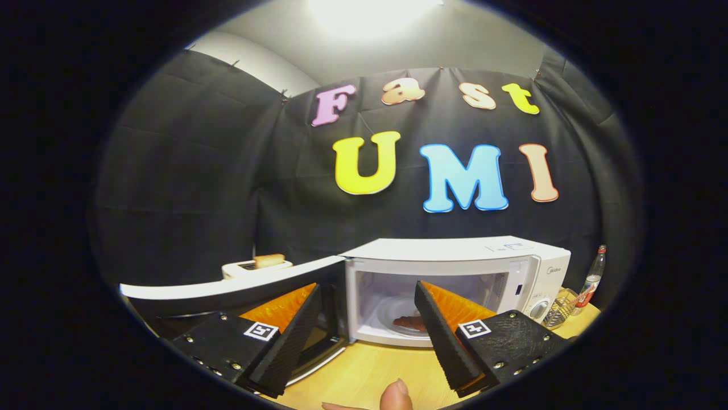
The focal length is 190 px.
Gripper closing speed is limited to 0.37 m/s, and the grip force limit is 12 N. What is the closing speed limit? The closing speed limit is 0.37 m/s.
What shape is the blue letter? An M shape
Camera distance of the white toaster at (256, 266)? 16.3 in
Looking at this photo, is the point at (363, 335) farther from the camera than the point at (437, 107)? Answer yes or no. no
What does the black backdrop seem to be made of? It seems to be made of fabric.
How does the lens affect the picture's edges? Dark, curved fisheye border
